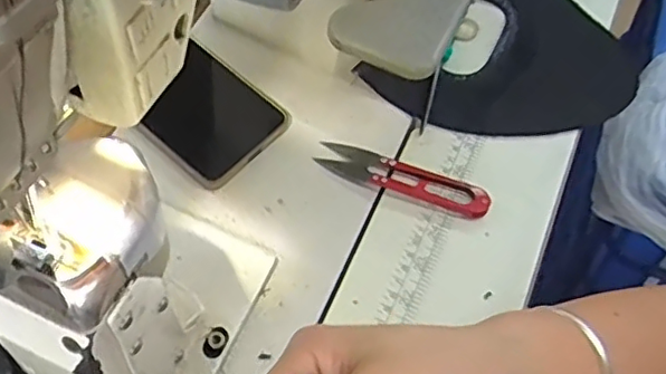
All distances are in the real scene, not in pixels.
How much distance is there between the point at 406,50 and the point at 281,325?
7.10 inches

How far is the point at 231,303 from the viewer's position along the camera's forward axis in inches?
15.67

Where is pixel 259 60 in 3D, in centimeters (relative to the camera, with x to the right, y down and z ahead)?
(-5.3, -9.1, 48.4)

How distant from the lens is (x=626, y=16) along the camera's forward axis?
4.201ft

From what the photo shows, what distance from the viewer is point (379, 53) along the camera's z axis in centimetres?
39.9

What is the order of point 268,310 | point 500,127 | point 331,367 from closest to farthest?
point 331,367 < point 268,310 < point 500,127

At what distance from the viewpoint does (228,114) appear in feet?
2.075

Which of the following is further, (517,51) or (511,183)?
(517,51)

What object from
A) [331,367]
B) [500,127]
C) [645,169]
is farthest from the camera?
[645,169]

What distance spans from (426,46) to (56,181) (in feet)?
0.772

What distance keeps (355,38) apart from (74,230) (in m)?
0.226

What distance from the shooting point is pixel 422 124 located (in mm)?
480

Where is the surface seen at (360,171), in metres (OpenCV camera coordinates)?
(0.019, -0.011, 0.455)

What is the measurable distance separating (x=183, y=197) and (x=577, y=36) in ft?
1.058

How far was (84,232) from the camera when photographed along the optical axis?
0.233 m

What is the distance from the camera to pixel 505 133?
0.475 metres

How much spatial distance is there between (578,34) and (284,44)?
0.230 metres

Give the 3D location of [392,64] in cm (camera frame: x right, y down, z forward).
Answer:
(3.5, -7.3, 39.8)

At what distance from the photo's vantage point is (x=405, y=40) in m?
0.403

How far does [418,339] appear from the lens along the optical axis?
284 mm

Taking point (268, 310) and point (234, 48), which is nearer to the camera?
point (268, 310)

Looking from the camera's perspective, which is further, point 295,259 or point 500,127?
point 500,127

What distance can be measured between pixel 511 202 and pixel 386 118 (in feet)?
0.352
